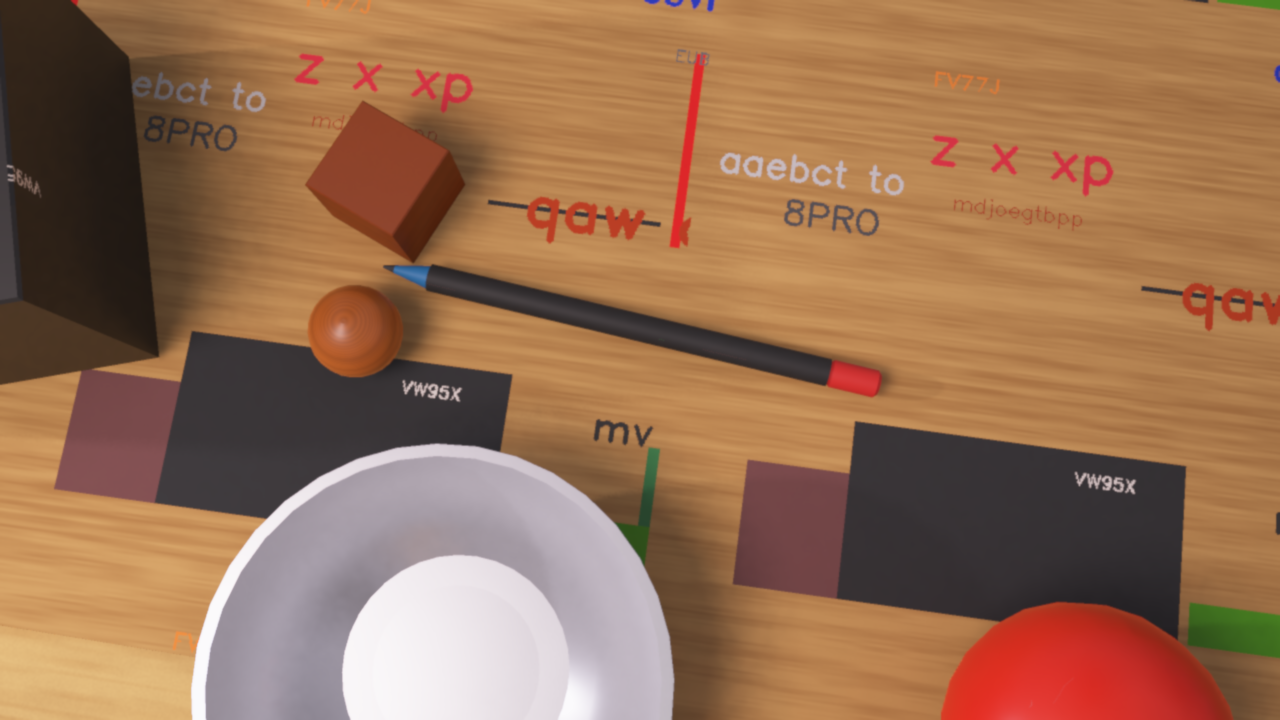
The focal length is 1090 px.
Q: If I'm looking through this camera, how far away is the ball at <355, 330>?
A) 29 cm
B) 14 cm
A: A) 29 cm
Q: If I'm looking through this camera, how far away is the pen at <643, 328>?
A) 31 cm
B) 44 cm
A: A) 31 cm
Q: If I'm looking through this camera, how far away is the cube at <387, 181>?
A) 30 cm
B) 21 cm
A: A) 30 cm
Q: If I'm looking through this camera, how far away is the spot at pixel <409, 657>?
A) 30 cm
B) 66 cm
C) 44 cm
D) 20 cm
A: A) 30 cm
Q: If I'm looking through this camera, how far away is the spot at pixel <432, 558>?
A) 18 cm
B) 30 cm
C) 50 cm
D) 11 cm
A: B) 30 cm
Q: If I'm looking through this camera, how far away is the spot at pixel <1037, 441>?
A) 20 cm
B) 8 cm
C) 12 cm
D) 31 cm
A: D) 31 cm
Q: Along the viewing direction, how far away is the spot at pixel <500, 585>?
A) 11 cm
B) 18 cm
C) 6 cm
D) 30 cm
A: D) 30 cm
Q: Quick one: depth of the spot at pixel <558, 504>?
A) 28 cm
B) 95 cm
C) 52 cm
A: A) 28 cm
